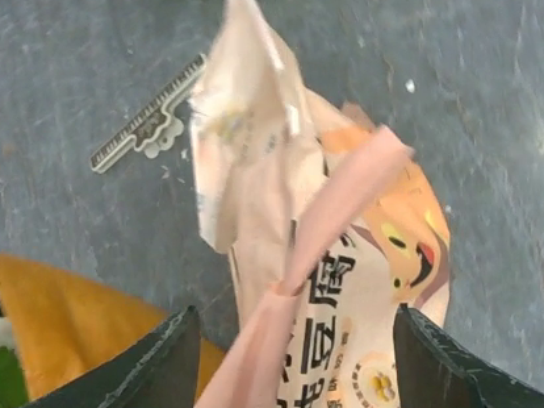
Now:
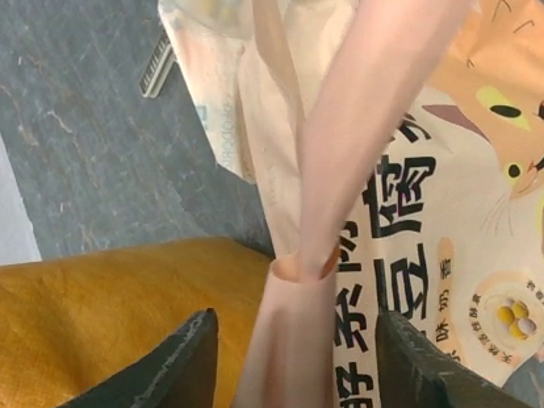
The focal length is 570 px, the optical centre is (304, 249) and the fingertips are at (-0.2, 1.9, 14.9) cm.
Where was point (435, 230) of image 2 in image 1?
[344, 310]
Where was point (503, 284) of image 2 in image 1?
[376, 361]
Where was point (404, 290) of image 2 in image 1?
[319, 345]
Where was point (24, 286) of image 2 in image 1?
[44, 276]
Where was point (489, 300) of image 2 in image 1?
[366, 370]
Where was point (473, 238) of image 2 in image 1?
[365, 323]
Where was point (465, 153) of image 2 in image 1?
[372, 262]
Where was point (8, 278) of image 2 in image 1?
[35, 267]
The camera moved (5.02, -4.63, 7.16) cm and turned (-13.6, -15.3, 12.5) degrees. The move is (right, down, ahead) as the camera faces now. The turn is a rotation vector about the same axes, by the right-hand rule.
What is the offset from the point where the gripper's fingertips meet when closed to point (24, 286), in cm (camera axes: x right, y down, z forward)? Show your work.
Same point in image 1: (44, 276)
Lens distortion: small
Without the rotation = (44, 276) rotated by (13.6, 15.3, -12.5) degrees = (207, 179)
Parallax in x = 207 - 24 = 183 px
Pixels from centre = 207 - 304 = -97 px
Depth = (focal length × move right - pixels from centre × move ahead) / parallax = (570 × 5.02 - (-97) × 7.16) / 183 = (2861.4 - (-694.52)) / 183 = 3555.92 / 183 = 19.4 cm
Right of the camera = (x - centre x) × depth / focal length = (24 - 304) × 19.4 / 570 = -9.5 cm
Down from the camera = (y - centre y) × depth / focal length = (286 - 249) × 19.4 / 570 = 1.3 cm
From the fingertips = (right, down, depth) - fingertips = (-9.5, 1.3, 19.4) - (-0.2, 1.9, 14.9) = (-9.3, -0.6, 4.5) cm
Between the fingers? no
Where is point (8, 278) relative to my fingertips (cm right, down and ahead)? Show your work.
Same point in image 1: (35, 267)
Lens distortion: small
Without the rotation = (35, 267) rotated by (13.6, 15.3, -12.5) degrees = (197, 173)
Parallax in x = 197 - 8 = 189 px
Pixels from centre = 197 - 304 = -107 px
Depth = (focal length × move right - pixels from centre × move ahead) / parallax = (570 × 5.02 - (-107) × 7.16) / 189 = (2861.4 - (-766.12)) / 189 = 3627.52 / 189 = 19.2 cm
Right of the camera = (x - centre x) × depth / focal length = (8 - 304) × 19.2 / 570 = -10.0 cm
Down from the camera = (y - centre y) × depth / focal length = (278 - 249) × 19.2 / 570 = 1.0 cm
From the fingertips = (right, down, depth) - fingertips = (-10.0, 1.0, 19.2) - (-0.2, 1.9, 14.9) = (-9.8, -0.9, 4.3) cm
Between the fingers? no
